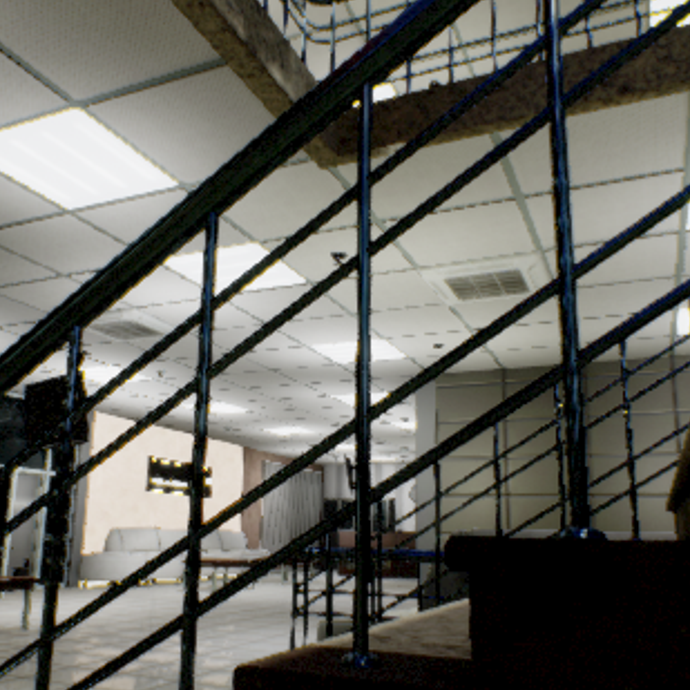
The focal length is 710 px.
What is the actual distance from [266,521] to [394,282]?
1410 centimetres

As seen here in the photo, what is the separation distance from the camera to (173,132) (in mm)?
4127

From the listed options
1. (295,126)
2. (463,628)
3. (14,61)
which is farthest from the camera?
(14,61)

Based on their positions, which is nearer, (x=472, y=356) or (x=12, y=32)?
(x=12, y=32)

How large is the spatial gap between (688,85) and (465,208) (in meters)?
1.71

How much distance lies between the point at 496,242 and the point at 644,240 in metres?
1.09

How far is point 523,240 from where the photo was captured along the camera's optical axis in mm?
5599

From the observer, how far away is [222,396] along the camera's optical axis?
1191 cm

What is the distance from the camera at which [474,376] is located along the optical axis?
389 inches

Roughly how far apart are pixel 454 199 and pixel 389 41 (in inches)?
152

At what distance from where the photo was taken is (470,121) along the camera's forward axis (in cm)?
395

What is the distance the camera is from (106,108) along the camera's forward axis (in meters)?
3.89

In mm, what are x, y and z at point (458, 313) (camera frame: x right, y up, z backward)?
(1151, 303, -7441)

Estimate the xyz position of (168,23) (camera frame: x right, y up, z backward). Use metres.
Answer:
(-0.81, 1.45, -3.26)

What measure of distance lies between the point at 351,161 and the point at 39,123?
1801 mm

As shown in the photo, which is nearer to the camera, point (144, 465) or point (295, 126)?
point (295, 126)

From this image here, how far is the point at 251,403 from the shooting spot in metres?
12.5

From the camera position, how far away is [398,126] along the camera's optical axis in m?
4.11

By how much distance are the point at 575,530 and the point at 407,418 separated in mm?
12907

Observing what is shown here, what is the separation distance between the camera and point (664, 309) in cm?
94

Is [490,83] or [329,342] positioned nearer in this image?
[490,83]

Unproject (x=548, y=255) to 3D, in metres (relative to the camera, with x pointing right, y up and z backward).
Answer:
(1.62, 0.70, -5.90)

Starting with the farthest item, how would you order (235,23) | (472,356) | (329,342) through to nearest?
(472,356) > (329,342) > (235,23)
